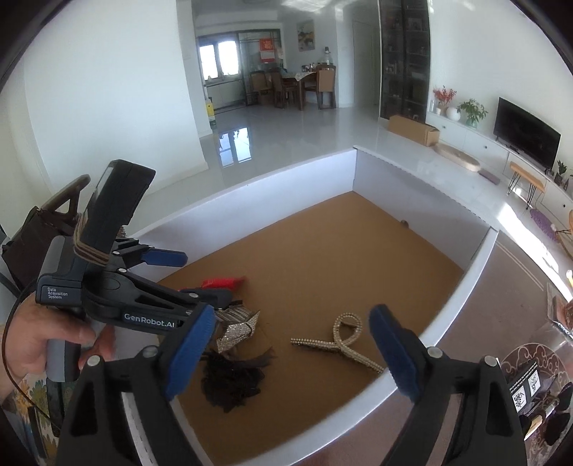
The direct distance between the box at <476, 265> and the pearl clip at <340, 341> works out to 0.169 m.
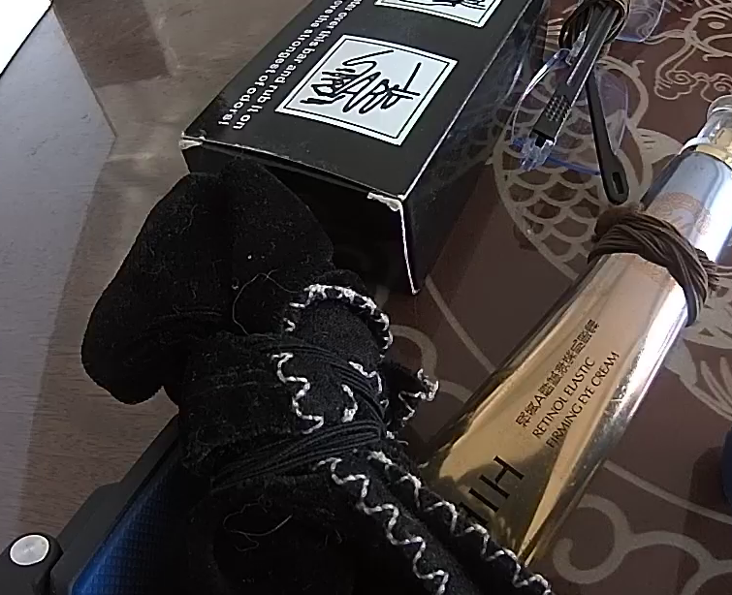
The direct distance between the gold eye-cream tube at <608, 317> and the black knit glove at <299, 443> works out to 0.063 m.
